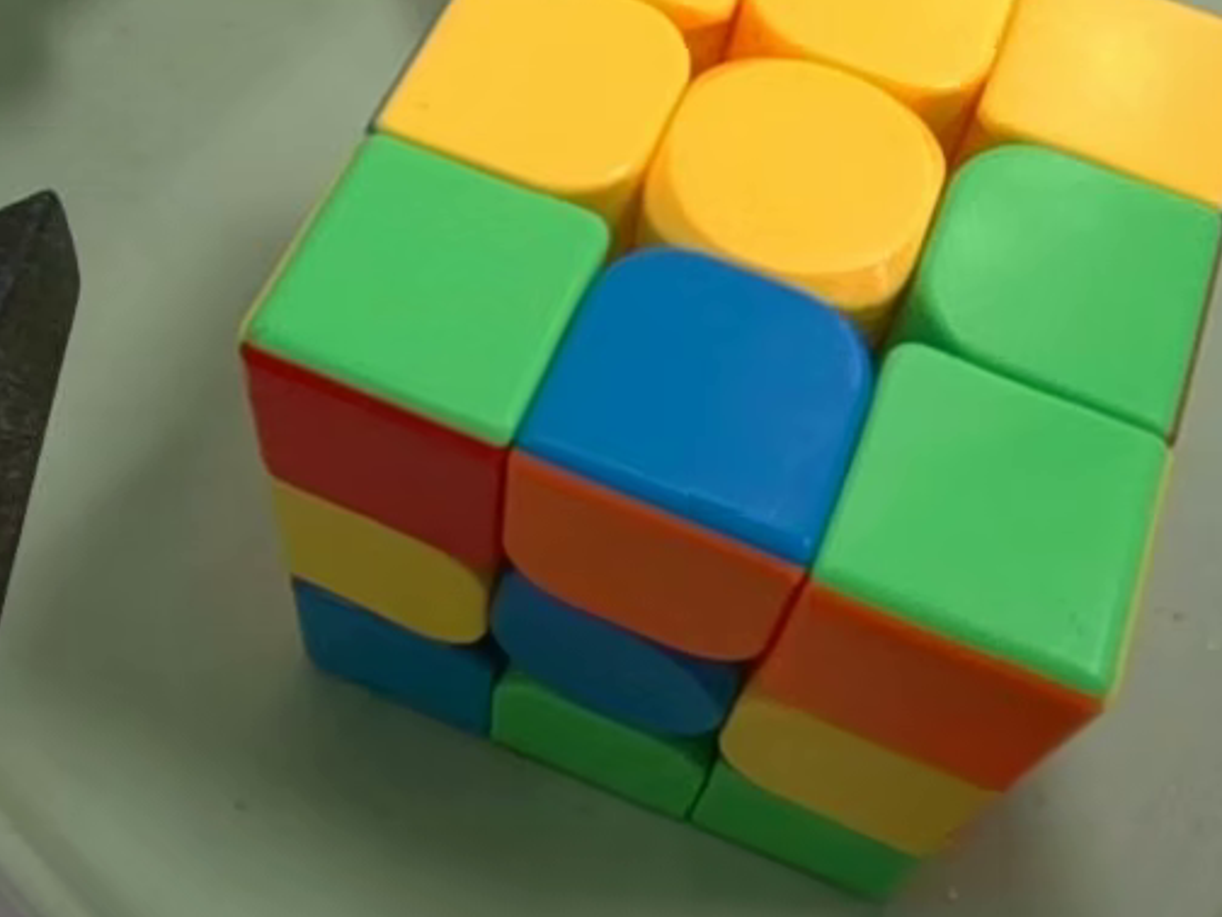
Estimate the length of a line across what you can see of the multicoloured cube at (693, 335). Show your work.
Real size ≈ 5.4 cm
Edges: (318, 206), (1157, 495)
Size in pixels = √((1157 - 318)² + (495 - 206)²) = 887 px
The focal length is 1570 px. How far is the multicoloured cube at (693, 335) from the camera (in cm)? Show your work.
Distance from the camera = focal length × real size / size in pixels = 1570 × 5.4 / 887 = 9.6 cm
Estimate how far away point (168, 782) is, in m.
0.136
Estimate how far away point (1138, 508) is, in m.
0.092
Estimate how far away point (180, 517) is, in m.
0.149
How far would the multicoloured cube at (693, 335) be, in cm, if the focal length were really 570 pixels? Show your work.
Distance from the camera = focal length × real size / size in pixels = 570 × 5.4 / 887 = 3.5 cm
